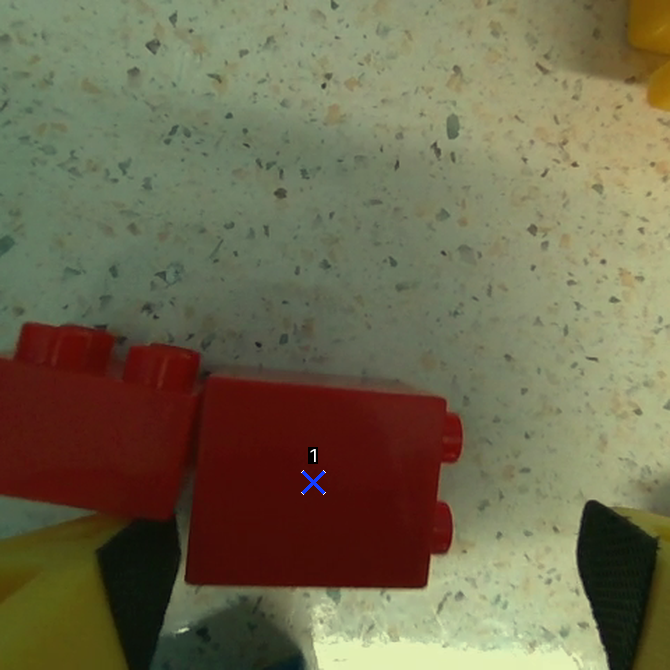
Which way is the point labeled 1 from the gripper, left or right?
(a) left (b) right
(a) left

